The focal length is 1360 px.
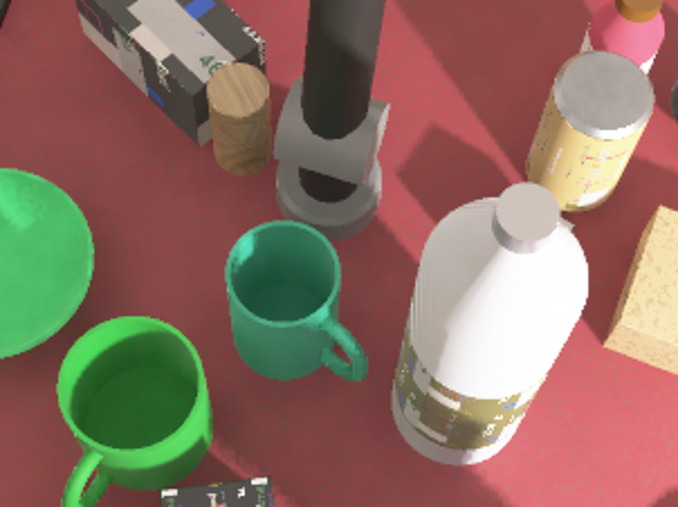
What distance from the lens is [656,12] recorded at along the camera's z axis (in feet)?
2.921

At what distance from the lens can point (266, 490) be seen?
812mm

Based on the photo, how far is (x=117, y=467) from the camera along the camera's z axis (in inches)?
32.75

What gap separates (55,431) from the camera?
2.948 feet

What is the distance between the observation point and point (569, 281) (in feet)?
2.208

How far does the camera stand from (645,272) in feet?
2.952

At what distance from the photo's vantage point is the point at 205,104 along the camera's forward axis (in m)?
0.935
